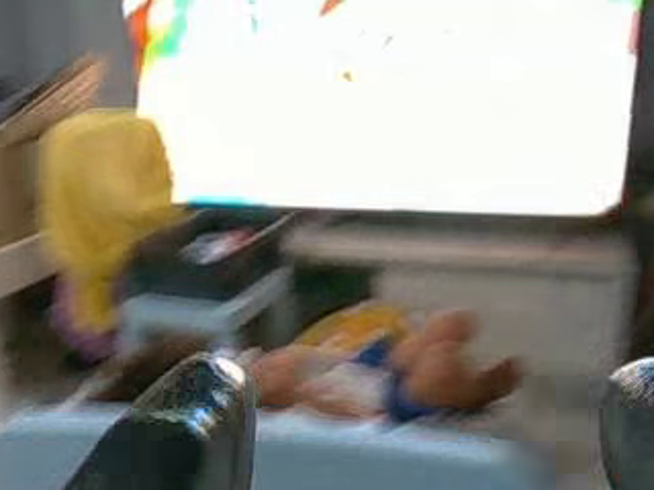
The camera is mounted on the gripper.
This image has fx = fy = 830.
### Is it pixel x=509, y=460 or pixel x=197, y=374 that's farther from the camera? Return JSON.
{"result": "pixel x=509, y=460"}

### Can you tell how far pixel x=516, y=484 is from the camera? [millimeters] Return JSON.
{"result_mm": 449}

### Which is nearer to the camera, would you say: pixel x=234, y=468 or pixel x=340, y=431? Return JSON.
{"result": "pixel x=234, y=468"}

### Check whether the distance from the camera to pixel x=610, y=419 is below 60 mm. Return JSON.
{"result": false}

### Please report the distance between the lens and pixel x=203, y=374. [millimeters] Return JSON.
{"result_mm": 85}

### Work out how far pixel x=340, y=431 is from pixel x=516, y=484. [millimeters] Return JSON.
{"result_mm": 106}

